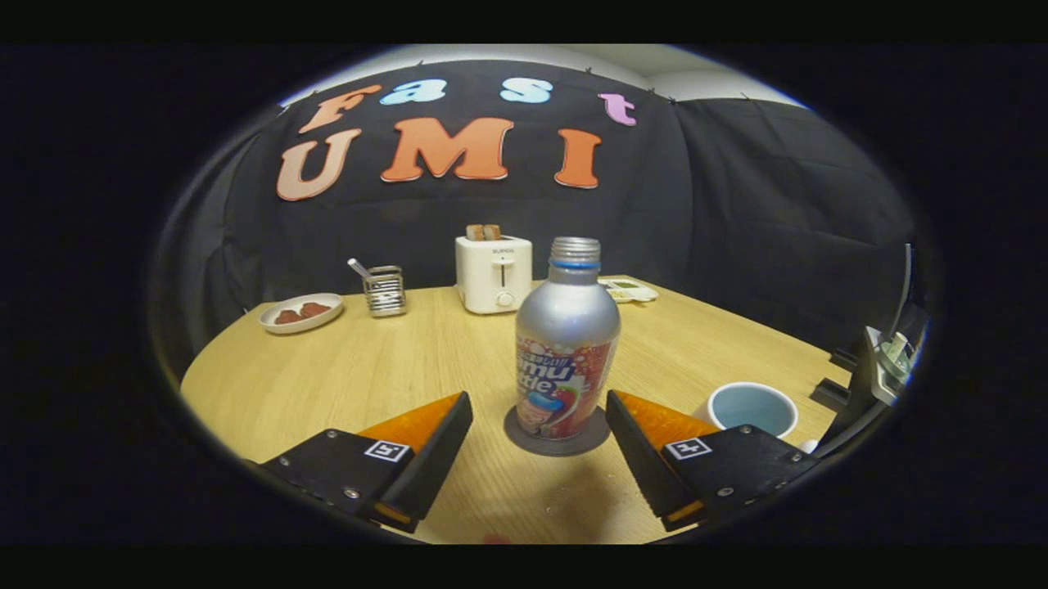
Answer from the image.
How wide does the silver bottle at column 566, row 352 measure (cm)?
5.8 centimeters
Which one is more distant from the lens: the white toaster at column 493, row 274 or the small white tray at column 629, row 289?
the small white tray
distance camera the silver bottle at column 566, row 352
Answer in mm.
140 millimeters
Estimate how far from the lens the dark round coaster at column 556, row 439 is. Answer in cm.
17.7 centimeters
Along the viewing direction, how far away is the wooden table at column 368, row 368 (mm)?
262 millimeters
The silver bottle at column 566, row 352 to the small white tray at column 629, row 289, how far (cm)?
46.4 centimeters
